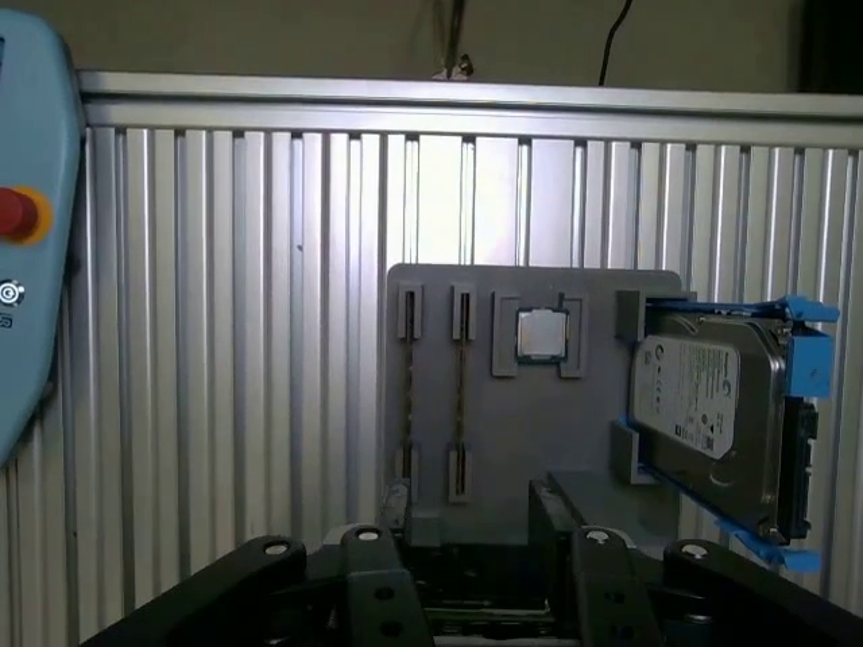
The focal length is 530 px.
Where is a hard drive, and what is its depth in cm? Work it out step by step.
Location: (723, 417)
Opposite edges: (711, 510), (740, 308)
Span in pixels = √((740 − 711)² + (510 − 308)²) = 204 px
True span ≈ 10.5 cm
Depth = focal length × true span / span in pixels = 530 × 10.5 / 204 = 27.3 cm
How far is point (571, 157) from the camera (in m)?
0.371
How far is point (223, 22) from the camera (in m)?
0.808
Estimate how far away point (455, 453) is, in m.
0.358
